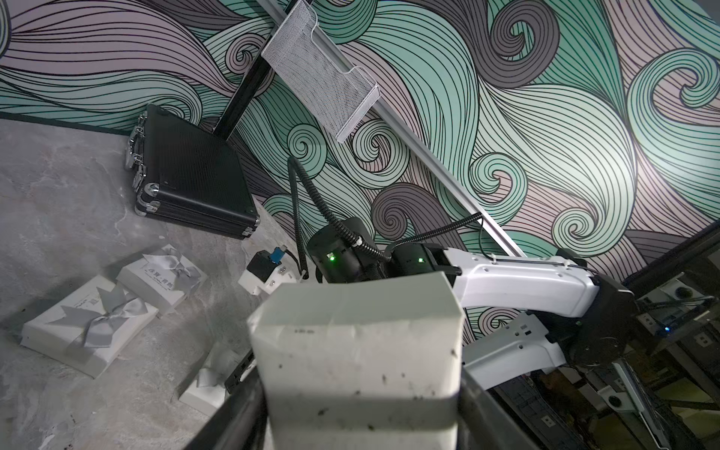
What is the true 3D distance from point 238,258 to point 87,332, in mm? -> They're about 275 millimetres apart.
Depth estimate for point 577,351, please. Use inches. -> Around 12.6 inches.
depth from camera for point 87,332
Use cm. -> Its depth is about 24.9 centimetres.
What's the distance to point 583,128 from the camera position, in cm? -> 56.3 centimetres from the camera.
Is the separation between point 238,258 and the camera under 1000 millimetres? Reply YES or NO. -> YES
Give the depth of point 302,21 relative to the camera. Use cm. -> The camera is 60.0 centimetres from point 302,21.
